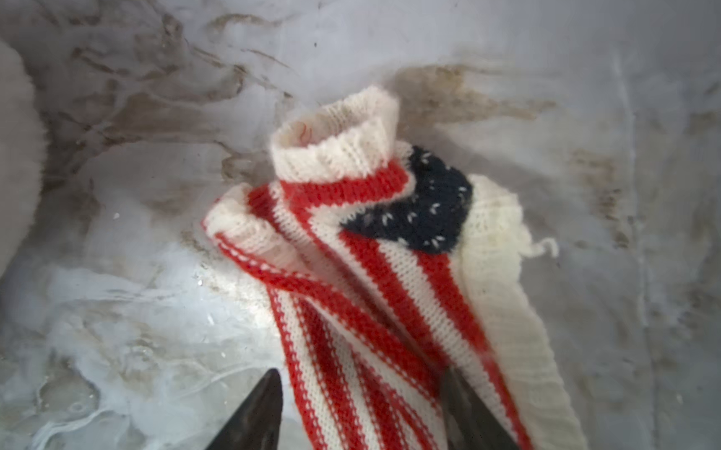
how far behind the red-and-white striped sweater located at (378,256), depth-wise, is the surface at (60,44)?
Answer:
Estimated 40mm.
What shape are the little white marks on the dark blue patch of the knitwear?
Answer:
They are small dots or specks, like simple stars on a flag.
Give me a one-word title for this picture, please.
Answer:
Knitwear
How much farther from the camera is the surface at (686,236) than the white collar located at (335,143)?
Answer:
By about 21mm.
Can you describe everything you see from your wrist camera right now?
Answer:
A small knitted garment with red and white stripes, a dark blue patch and cream edging lies on a marbled grey-and-white surface. Two dark gripper fingertips reach in from the bottom, and part of a pale rounded object shows at the left edge.
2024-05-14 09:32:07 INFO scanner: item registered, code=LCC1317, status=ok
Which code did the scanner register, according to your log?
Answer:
It registered LCC1317.
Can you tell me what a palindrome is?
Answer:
A palindrome is a word or phrase that reads the same forwards and backwards, such as 'level'.
